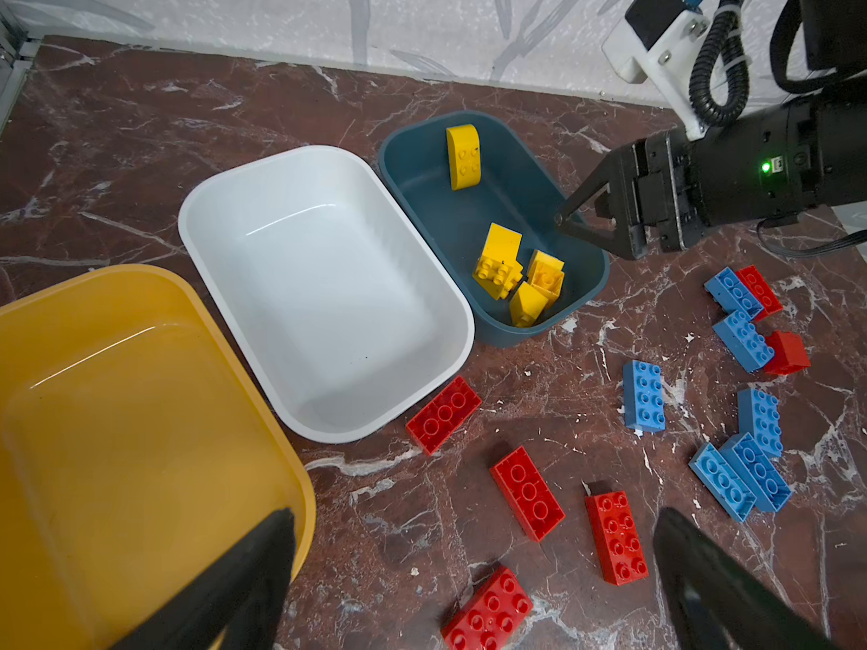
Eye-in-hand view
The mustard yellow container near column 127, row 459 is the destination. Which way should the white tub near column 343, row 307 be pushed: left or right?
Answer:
left
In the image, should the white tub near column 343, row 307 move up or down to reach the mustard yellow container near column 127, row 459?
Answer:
down
